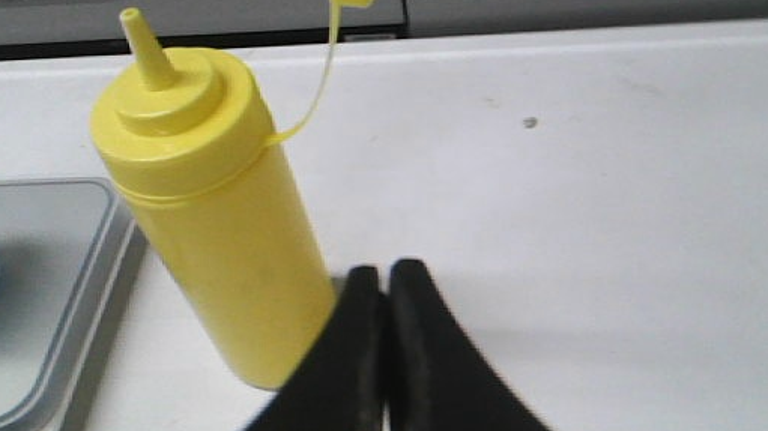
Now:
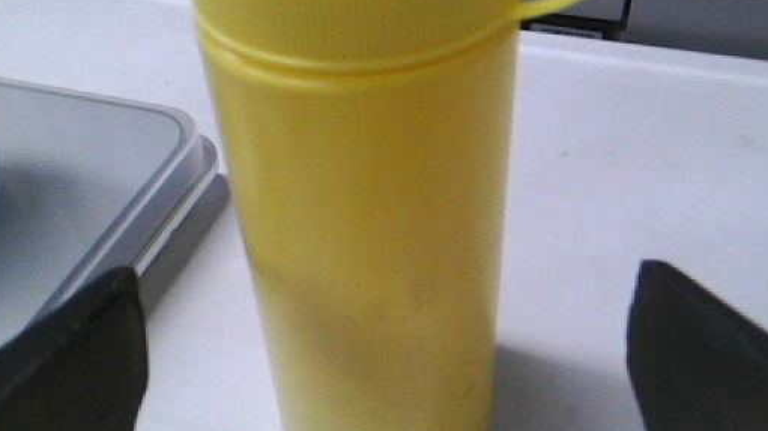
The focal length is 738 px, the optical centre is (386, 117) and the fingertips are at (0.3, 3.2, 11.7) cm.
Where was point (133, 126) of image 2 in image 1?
[72, 199]
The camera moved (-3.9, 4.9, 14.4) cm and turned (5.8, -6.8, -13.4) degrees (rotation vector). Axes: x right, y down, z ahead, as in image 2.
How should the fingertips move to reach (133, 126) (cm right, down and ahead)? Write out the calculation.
Match in image 1: (72, 199)
Lens distortion: small
Corrected for the turn = (72, 199) rotated by (-5.8, 6.8, 13.4) degrees = (149, 207)
Disparity in y = 207 - 126 = 81 px
Pixels from centre = 207 - 117 = 90 px
Depth = (focal length × move down - pixels from centre × move ahead) / disparity = (738 × 4.9 - 90 × 14.4) / 81 = (3616.2 - 1296) / 81 = 2320.2 / 81 = 28.6 cm
Right of the camera = (x - centre x) × depth / focal length = (133 - 386) × 28.6 / 738 = -9.8 cm
Down from the camera = (y - centre y) × depth / focal length = (126 - 117) × 28.6 / 738 = 0.3 cm
From the fingertips = (right, down, depth) - fingertips = (-9.8, 0.3, 28.6) - (0.3, 3.2, 11.7) = (-10.1, -2.9, 16.9) cm
Between the fingers? no
